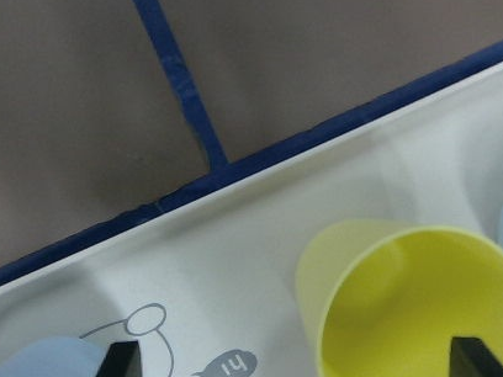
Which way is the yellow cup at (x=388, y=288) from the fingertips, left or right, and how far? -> 5.4 centimetres to the right.
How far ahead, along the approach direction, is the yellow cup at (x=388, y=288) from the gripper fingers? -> ~10.8 centimetres.
